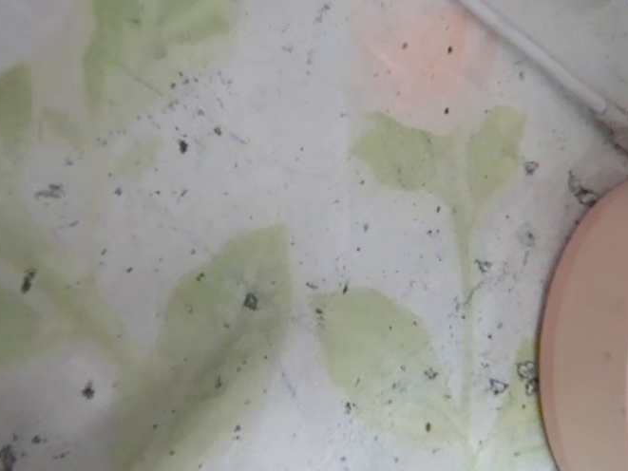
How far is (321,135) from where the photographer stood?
0.473ft

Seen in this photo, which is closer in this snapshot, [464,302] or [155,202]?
[155,202]

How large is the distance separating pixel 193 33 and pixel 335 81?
0.033 m

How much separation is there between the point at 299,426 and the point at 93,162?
0.224 ft

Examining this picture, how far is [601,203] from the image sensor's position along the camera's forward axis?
0.179m

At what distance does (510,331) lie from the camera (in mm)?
171

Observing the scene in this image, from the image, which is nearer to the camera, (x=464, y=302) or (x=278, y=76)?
(x=278, y=76)

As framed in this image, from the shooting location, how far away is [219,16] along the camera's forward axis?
0.133 m

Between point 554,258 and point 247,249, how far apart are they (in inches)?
3.60

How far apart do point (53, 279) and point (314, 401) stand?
0.060 m

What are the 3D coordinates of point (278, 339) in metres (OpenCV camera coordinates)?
(-0.007, 0.021, 0.141)

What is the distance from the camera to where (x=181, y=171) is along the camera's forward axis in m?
0.131

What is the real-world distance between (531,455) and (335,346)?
0.230 feet

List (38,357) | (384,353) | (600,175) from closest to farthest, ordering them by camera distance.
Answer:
(38,357), (384,353), (600,175)

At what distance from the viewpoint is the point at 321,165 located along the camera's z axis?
5.69 inches

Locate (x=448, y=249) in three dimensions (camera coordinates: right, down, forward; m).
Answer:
(0.034, 0.003, 0.161)

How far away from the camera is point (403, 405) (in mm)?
156

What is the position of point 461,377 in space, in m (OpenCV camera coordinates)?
(0.038, 0.034, 0.164)

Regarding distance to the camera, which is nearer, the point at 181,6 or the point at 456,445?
the point at 181,6

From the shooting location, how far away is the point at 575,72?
180mm

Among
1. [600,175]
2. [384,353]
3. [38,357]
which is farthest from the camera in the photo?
[600,175]

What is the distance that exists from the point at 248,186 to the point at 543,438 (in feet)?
0.354

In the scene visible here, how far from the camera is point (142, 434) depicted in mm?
129
